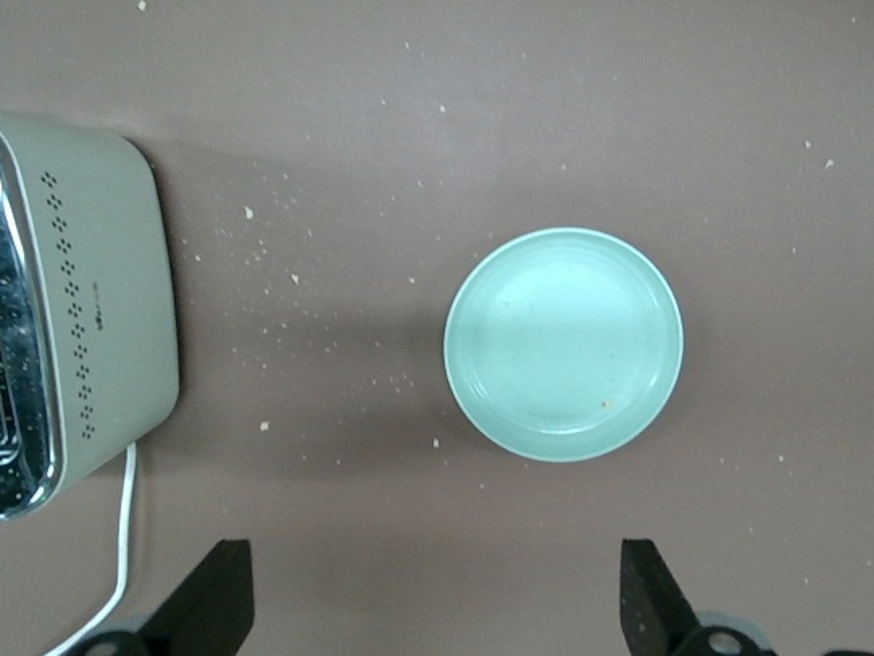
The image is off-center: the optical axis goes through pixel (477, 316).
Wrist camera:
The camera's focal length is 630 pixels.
Q1. State the position of the toaster relative to the fingertips of the gripper as x, y, z values in m, with the camera axes being x right, y down, z forward.
A1. (-0.237, -0.067, 0.207)

